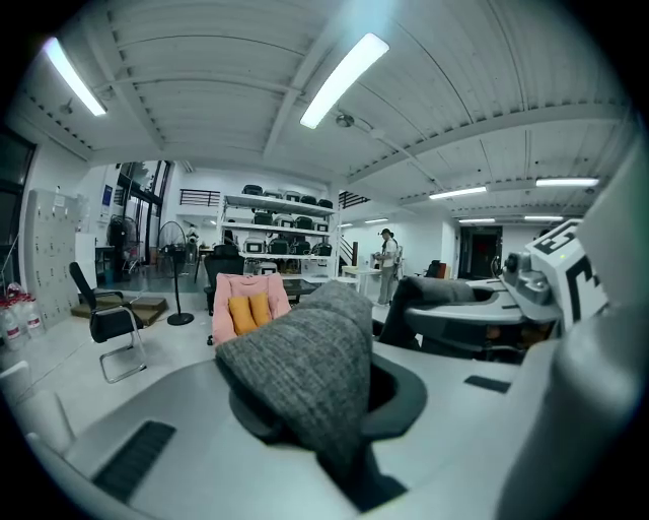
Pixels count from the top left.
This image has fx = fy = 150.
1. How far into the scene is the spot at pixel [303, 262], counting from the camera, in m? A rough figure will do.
~3.10 m
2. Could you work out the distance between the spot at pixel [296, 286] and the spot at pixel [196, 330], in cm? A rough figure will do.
~159 cm
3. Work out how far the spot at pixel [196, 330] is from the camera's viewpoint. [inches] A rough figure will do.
~65 in
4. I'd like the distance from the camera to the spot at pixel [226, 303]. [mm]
~1182 mm
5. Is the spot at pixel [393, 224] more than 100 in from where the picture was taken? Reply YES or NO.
YES
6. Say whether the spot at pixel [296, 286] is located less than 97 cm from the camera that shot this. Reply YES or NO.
NO
